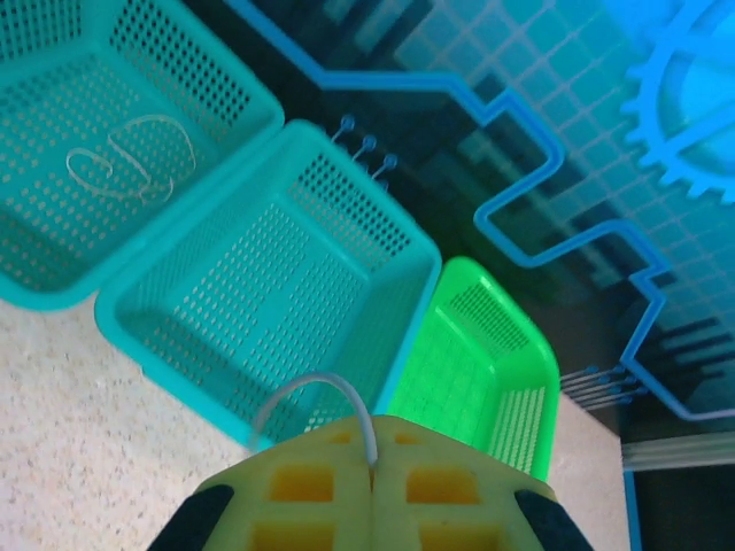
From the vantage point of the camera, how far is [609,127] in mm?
483

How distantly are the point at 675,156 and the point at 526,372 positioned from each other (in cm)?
36.7

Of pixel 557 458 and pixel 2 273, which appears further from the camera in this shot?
pixel 557 458

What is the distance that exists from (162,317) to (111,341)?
0.427 feet

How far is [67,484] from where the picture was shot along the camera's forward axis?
35.2cm

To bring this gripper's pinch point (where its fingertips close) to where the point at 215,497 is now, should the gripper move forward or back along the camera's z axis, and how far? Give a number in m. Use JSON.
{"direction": "back", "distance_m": 0.031}

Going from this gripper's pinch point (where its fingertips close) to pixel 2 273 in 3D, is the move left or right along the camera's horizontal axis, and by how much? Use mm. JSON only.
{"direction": "left", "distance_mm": 244}

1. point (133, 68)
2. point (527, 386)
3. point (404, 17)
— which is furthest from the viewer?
point (527, 386)

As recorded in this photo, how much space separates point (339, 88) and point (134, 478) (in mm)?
458

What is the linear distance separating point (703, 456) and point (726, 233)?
516 millimetres

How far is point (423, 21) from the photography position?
0.456 meters

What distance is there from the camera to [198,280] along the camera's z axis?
19.25 inches

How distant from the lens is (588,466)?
80.8 centimetres

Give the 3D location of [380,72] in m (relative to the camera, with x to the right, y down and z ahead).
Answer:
(0.015, -0.229, 0.506)

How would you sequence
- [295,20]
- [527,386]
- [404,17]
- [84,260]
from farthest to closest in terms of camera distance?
[527,386] > [295,20] > [404,17] > [84,260]

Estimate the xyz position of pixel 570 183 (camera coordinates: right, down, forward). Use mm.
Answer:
(247, -112, 542)

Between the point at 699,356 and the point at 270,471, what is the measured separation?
2.704ft

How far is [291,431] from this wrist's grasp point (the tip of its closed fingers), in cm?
42.1

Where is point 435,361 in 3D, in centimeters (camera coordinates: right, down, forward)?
(10.2, 12.8, 66.7)

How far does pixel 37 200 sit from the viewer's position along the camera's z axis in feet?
1.378

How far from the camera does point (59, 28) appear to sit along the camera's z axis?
474mm

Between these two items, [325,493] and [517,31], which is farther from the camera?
[517,31]

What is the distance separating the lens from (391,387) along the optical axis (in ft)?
1.510

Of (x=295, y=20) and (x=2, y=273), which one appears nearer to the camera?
(x=2, y=273)

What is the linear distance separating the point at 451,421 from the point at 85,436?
451mm

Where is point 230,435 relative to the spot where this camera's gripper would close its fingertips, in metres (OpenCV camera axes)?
(-0.107, 0.090, 0.252)

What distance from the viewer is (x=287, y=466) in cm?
7.1
